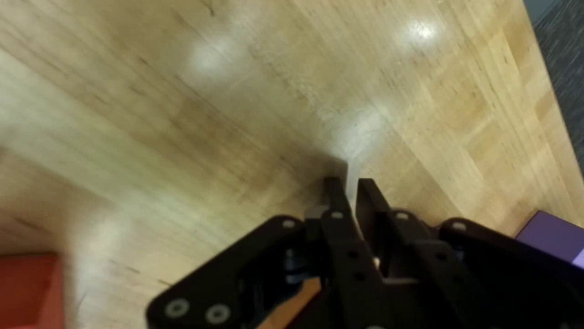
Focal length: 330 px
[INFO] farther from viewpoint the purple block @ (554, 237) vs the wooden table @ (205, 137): The purple block.
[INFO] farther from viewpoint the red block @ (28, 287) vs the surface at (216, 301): The red block @ (28, 287).
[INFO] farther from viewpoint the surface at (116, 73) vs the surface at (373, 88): The surface at (373, 88).
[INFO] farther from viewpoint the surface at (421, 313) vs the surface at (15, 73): The surface at (15, 73).
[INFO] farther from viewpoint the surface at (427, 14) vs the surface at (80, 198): The surface at (427, 14).
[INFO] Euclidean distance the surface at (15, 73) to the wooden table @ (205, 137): 6.2 cm.
